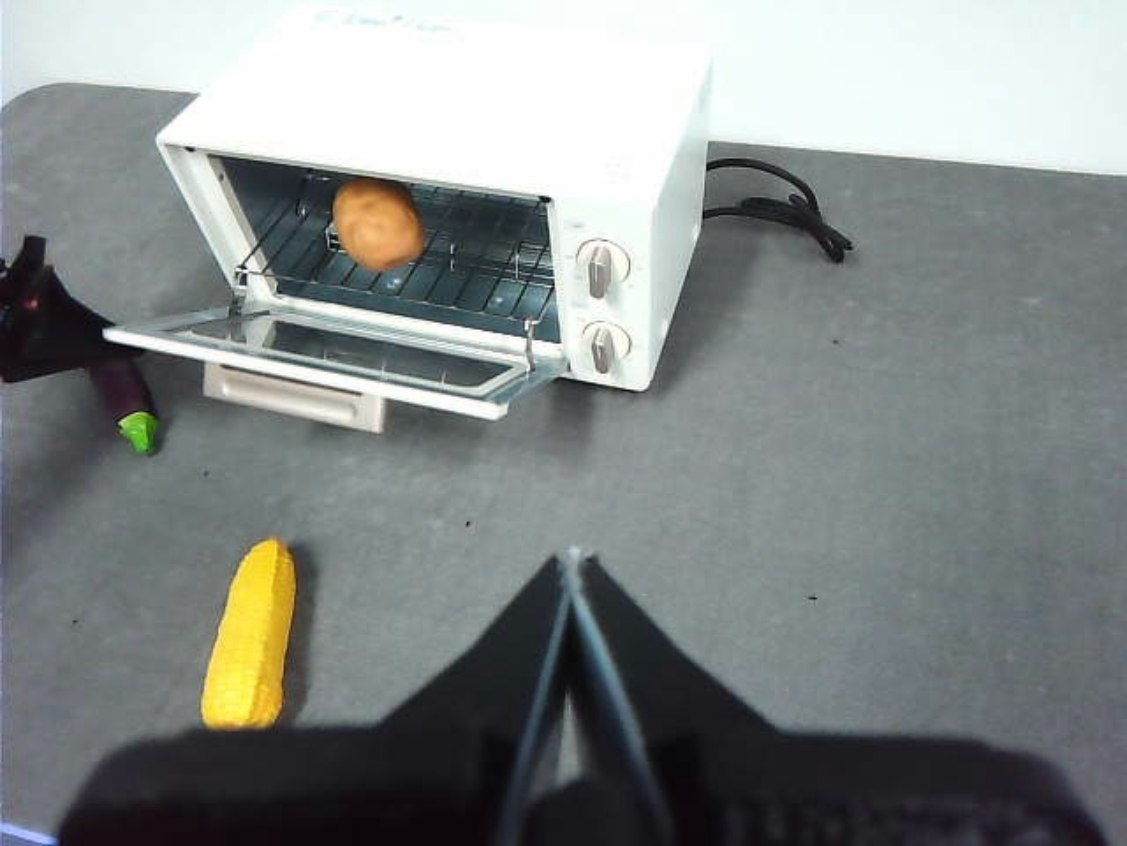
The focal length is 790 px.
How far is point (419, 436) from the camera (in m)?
0.64
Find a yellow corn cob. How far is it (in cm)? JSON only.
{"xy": [240, 697], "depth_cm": 47.2}
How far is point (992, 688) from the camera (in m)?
0.50
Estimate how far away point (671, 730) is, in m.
0.08
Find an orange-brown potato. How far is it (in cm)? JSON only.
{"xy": [381, 233], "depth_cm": 56.3}
